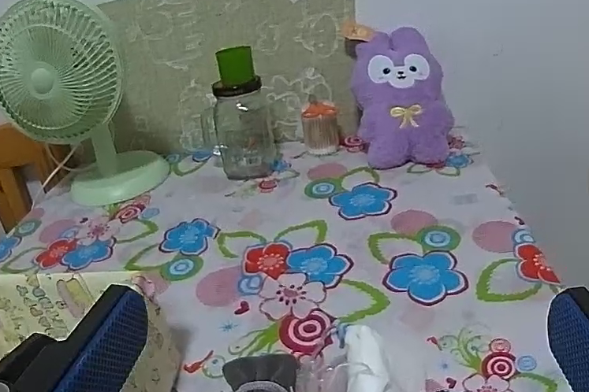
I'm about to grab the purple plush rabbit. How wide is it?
The purple plush rabbit: about 12.2 cm.
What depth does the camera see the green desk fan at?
Close to 54.4 cm.
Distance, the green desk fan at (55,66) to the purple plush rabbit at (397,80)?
Close to 47.7 cm.
